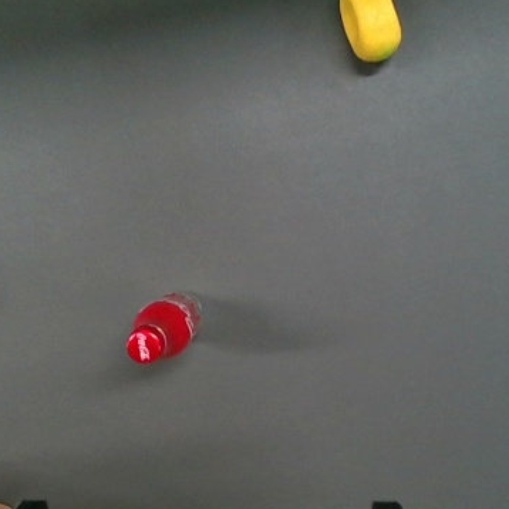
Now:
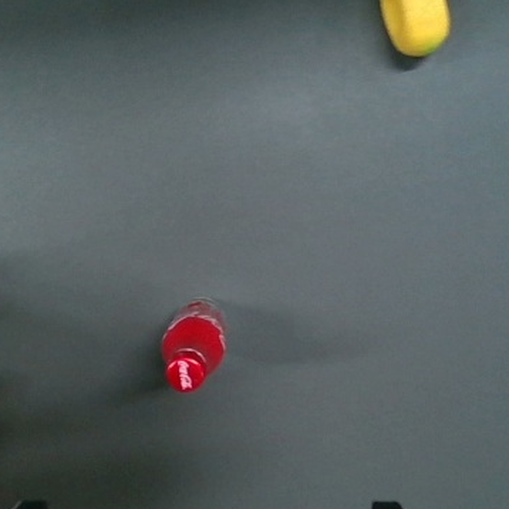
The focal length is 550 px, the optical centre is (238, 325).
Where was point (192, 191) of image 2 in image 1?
[169, 191]
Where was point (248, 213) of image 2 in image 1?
[221, 211]
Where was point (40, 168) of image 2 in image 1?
[30, 172]
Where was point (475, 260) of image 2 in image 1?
[441, 253]
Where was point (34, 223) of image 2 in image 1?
[25, 223]
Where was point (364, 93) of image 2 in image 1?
[328, 97]
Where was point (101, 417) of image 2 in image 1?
[86, 406]
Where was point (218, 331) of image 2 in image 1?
[184, 315]
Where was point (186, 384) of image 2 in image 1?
[145, 355]
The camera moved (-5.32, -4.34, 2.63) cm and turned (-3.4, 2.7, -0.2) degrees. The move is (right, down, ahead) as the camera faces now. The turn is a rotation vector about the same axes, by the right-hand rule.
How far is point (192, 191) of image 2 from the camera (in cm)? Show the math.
In image 1: (169, 191)
Lens distortion: small
Without the rotation = (169, 191) rotated by (3.4, -2.7, 0.2) degrees = (142, 154)
Parallax in x = 142 - 192 = -50 px
Pixels from centre = 142 - 238 = -96 px
Depth = (focal length × move right - pixels from centre × move ahead) / parallax = (550 × (-5.32) - (-96) × 2.63) / (-50) = (-2926 - (-252.48)) / (-50) = -2673.52 / (-50) = 53.5 cm
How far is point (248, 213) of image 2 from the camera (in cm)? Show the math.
In image 1: (221, 211)
Lens distortion: small
Without the rotation = (221, 211) rotated by (3.4, -2.7, 0.2) degrees = (195, 176)
Parallax in x = 195 - 248 = -53 px
Pixels from centre = 195 - 238 = -43 px
Depth = (focal length × move right - pixels from centre × move ahead) / parallax = (550 × (-5.32) - (-43) × 2.63) / (-53) = (-2926 - (-113.09)) / (-53) = -2812.91 / (-53) = 53.1 cm
